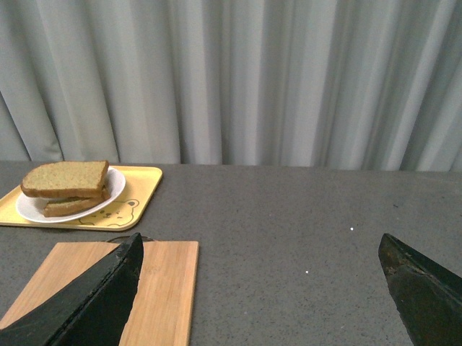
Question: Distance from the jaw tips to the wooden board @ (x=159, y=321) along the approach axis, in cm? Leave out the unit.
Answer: 13.9

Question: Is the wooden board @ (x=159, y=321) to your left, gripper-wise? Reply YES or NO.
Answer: YES.

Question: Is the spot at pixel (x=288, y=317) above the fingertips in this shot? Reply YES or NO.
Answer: NO.

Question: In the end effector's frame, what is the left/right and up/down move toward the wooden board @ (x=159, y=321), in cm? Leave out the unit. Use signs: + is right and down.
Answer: [-9.6, 26.0]

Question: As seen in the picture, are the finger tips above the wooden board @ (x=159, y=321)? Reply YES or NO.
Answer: YES.

